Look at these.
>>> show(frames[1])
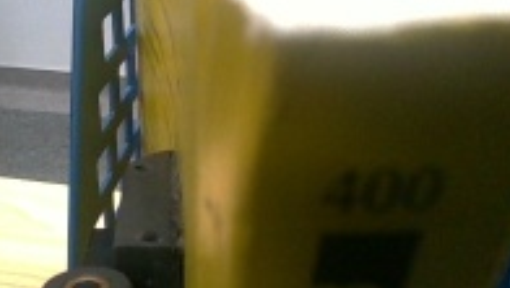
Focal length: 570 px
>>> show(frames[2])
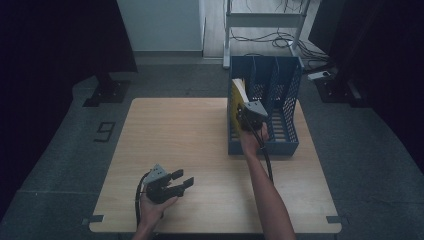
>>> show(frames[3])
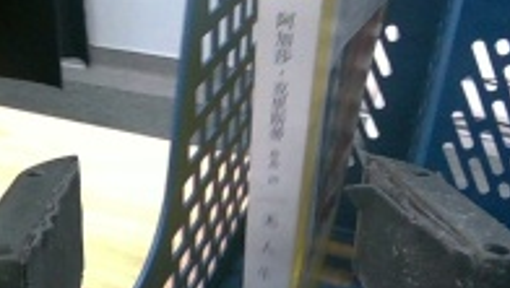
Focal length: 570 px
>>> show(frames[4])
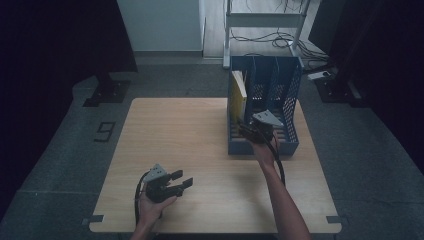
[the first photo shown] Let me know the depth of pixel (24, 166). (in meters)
It's 1.48 metres away.
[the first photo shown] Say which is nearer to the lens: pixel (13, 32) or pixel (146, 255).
That would be pixel (146, 255).
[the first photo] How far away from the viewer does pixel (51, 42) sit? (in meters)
Approximately 1.75 metres.
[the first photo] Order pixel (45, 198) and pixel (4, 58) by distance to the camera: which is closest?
The nearer one is pixel (45, 198).
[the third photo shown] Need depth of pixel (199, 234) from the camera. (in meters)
0.26 metres from the camera.
